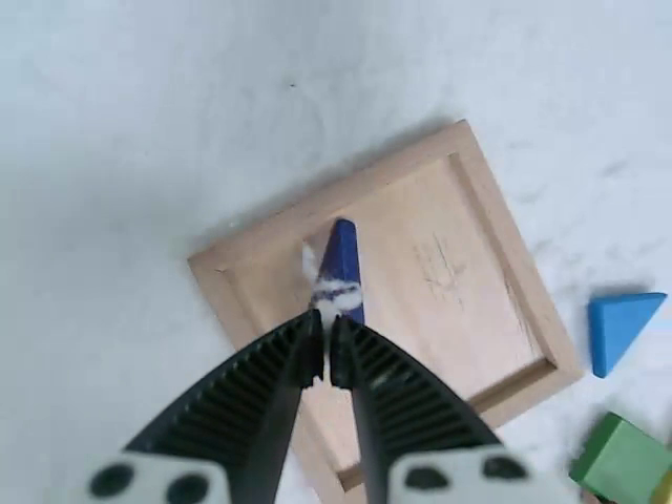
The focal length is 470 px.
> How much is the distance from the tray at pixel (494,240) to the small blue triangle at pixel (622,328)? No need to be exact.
They're about 7 cm apart.
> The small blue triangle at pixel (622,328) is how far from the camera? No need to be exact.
Roughly 20 cm.
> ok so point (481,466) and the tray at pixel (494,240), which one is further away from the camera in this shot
That's the tray at pixel (494,240).
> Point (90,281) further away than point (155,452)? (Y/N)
Y
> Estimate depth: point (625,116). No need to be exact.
Around 21 cm.
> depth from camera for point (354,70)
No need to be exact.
It's about 18 cm away.
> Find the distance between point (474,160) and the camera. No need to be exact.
Its depth is about 19 cm.
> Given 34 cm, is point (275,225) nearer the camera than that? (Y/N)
Y
